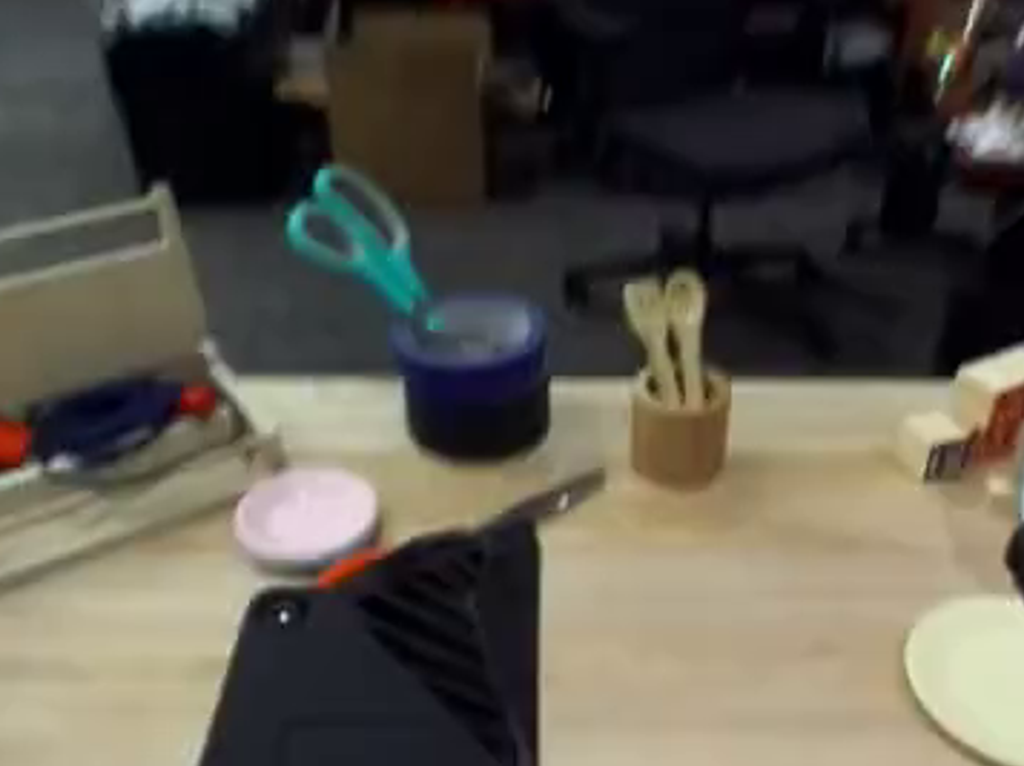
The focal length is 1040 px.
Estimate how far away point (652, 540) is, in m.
0.596
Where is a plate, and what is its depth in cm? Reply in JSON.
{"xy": [985, 672], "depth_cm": 51.2}
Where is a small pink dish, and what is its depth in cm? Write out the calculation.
Location: (308, 517)
Opposite edges: (233, 520), (377, 520)
Apparent size = 377 - 233 = 144 px
Actual size ≈ 8.1 cm
Distance = focal length × actual size / apparent size = 1040 × 8.1 / 144 = 58.5 cm
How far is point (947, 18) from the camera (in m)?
2.010
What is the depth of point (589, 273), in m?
2.707
